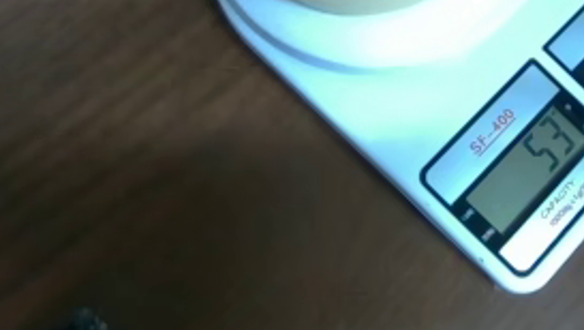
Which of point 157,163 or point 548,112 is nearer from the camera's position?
point 548,112

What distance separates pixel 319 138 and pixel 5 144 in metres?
0.125

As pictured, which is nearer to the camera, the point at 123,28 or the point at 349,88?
the point at 349,88

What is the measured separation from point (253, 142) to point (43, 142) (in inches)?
3.28

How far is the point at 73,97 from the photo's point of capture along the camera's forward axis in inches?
12.23

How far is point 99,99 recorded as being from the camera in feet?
1.012

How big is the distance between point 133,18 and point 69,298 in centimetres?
11.8

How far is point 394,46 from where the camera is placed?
0.258 metres

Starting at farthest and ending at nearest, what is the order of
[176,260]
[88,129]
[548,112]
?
[88,129] > [176,260] > [548,112]

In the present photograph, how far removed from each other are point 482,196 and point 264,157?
3.52 inches

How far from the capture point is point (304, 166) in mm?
285

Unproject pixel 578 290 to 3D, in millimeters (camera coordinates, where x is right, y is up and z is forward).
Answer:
(109, -49, 253)

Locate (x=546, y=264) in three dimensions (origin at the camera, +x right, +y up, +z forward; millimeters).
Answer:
(93, -37, 245)

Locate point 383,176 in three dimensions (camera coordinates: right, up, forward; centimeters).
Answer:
(3.5, -0.4, 26.5)

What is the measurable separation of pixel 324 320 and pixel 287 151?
6.8cm

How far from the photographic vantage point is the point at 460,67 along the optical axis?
265 millimetres

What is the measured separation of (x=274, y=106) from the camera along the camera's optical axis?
295mm

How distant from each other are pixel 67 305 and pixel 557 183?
18.8 centimetres

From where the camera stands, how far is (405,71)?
0.877 feet

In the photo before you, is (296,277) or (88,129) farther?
(88,129)

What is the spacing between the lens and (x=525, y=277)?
0.245 metres

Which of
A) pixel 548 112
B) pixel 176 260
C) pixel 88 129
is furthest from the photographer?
pixel 88 129

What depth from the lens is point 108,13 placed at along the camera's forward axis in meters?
0.320
